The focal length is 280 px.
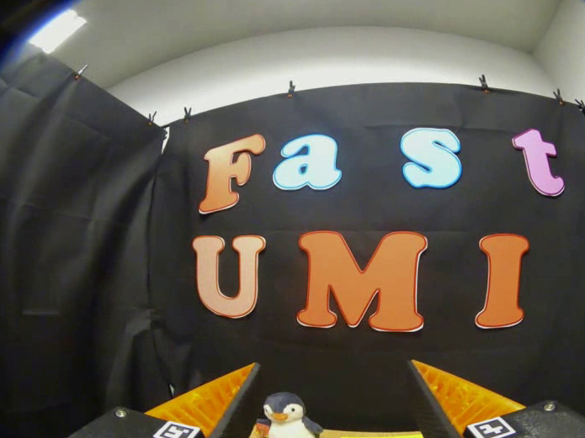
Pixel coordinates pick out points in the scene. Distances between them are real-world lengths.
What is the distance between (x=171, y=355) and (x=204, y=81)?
5.890 ft

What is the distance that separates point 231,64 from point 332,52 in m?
0.687

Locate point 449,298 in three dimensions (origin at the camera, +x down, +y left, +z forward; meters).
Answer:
(0.236, -0.411, 0.618)

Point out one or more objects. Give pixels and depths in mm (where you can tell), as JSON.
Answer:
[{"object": "bright light", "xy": [57, 29]}, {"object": "small plush penguin", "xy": [290, 425], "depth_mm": 469}, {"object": "black cloth wall", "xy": [59, 277]}]

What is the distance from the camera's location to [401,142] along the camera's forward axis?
82.6 cm

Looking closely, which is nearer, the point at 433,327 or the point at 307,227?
the point at 433,327

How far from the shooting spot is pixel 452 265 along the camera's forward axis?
643 millimetres

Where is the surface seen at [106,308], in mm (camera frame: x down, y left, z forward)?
(359, 756, 859)

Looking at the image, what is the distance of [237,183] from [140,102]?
145.2cm

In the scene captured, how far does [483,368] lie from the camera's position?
509 mm

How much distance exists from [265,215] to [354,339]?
1.729 feet

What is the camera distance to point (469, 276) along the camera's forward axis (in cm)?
61.5

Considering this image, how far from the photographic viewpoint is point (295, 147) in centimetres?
97.6

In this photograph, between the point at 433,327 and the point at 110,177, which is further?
the point at 110,177

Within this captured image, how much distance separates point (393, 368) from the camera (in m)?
0.609

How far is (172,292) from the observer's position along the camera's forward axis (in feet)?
3.297

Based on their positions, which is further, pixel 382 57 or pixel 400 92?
pixel 382 57

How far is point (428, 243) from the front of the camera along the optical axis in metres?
0.688
